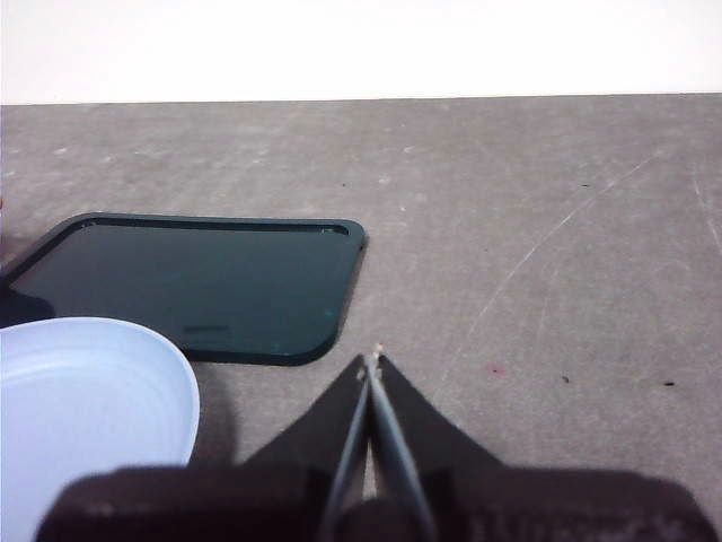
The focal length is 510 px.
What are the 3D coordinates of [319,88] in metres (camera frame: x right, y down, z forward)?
(-0.072, -0.260, 0.732)

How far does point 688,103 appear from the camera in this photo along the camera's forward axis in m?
0.631

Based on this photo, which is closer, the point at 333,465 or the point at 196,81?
the point at 333,465

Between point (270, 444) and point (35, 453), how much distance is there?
23.2 centimetres

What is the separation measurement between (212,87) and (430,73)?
0.319 metres

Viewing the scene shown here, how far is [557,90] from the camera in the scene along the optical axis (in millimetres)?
690

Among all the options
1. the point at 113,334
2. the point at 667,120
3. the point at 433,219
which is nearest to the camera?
the point at 113,334

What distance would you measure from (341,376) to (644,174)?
45.7cm

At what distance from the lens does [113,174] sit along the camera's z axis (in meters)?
0.547

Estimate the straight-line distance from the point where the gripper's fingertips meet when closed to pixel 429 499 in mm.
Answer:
55

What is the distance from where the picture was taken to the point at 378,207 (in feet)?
1.486

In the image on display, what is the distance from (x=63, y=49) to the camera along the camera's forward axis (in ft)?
2.462

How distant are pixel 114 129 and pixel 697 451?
71.0 cm

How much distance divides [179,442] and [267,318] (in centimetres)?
10.3

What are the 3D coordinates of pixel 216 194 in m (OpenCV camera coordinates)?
(-0.148, -0.072, 0.490)

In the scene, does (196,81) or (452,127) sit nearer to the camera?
(452,127)

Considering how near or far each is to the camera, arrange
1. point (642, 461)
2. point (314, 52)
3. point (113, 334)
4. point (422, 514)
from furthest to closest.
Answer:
point (314, 52) > point (113, 334) > point (642, 461) > point (422, 514)

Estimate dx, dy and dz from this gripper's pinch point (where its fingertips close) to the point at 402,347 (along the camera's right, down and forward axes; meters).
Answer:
(0.018, 0.017, 0.179)

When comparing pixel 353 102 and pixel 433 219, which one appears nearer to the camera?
pixel 433 219

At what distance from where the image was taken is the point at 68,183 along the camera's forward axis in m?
0.536

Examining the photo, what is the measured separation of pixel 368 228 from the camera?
1.385 ft

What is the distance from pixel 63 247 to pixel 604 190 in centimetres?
45.9

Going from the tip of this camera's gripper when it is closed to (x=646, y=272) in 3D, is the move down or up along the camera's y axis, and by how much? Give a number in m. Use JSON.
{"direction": "up", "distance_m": 0.027}

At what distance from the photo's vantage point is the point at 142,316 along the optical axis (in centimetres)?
33.3

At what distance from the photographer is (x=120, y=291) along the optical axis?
1.168ft

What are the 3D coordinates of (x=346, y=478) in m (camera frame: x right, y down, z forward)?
(-0.004, 0.036, 0.089)

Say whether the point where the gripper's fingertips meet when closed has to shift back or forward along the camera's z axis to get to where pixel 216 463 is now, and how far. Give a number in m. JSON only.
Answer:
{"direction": "forward", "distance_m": 0.122}
